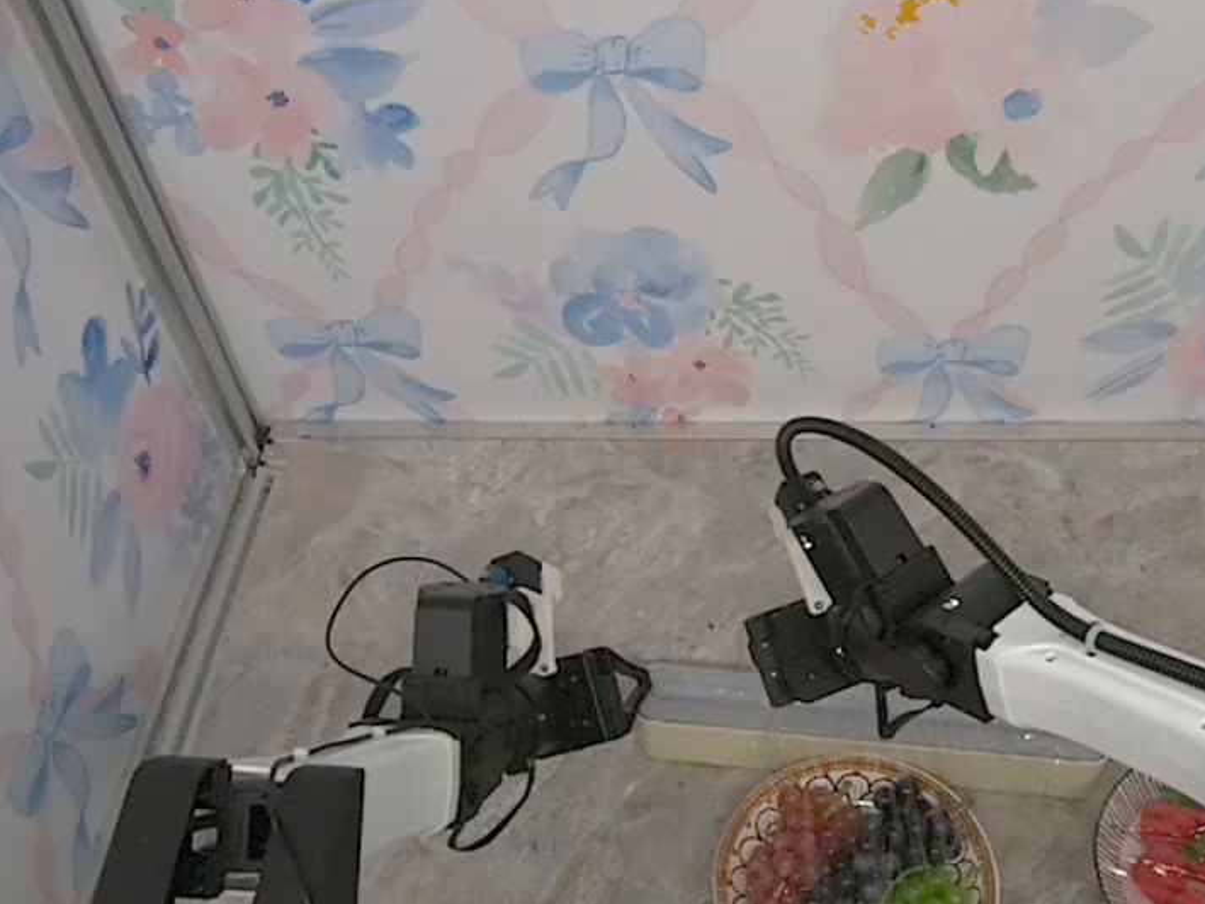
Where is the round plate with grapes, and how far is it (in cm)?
(860, 853), 89.6 cm
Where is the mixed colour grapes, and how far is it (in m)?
(825, 857), 0.926 m
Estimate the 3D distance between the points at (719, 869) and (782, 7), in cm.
64.1
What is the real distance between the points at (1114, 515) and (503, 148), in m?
0.627
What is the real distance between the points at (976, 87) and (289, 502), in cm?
71.9
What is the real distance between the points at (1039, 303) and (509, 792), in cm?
63.4
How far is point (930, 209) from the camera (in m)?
1.084
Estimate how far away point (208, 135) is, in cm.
102.2
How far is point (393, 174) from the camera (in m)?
1.056
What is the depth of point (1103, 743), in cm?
64.1
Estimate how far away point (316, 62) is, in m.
0.974
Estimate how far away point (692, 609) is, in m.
1.100
